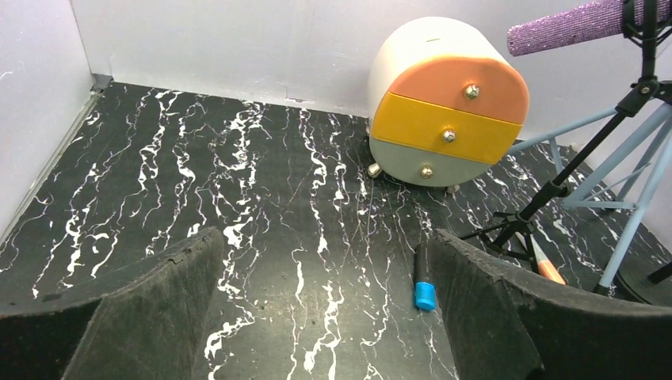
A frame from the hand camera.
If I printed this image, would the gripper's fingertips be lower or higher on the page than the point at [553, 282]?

In the image, the gripper's fingertips appear higher than the point at [553, 282].

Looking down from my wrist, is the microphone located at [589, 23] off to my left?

no

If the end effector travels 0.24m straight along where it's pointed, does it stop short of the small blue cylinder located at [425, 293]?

no

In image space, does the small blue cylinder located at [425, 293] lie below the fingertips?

Yes.

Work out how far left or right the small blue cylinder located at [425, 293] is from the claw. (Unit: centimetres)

The lateral offset of the small blue cylinder located at [425, 293] from the gripper fingertips is 13.1cm right.

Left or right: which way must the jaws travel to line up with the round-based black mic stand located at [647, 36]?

With respect to the fingers, the round-based black mic stand located at [647, 36] is located on the right.

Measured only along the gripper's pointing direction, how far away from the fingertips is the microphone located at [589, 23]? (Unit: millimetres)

The approach depth from the fingertips to the microphone located at [589, 23] is about 285mm.

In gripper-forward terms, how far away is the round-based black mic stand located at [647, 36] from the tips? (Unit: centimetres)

Projected onto the approach axis, the distance from the fingertips to the round-based black mic stand located at [647, 36] comes to 24.9cm.

